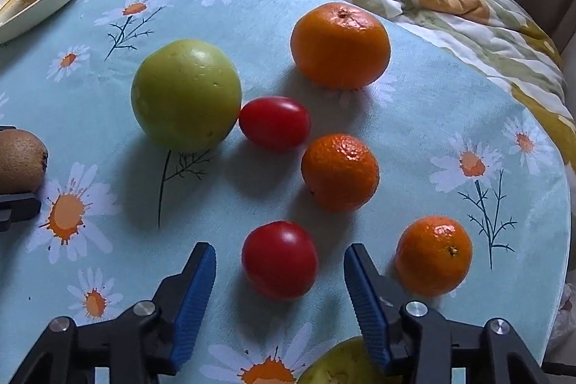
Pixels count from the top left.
(1) How far away does the red tomato seen at (278, 252) sit from the point where this was shot?
Solution: 0.111m.
(2) need width of the red tomato seen at (278, 252)
Solution: 0.029m.
(3) What's the distance to the green apple seen at (186, 90) from the camera position?
Solution: 0.116m.
